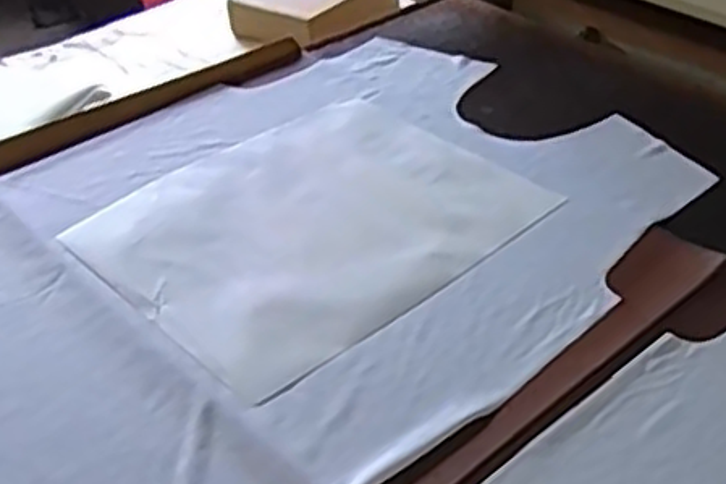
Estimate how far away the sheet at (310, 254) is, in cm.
89.5
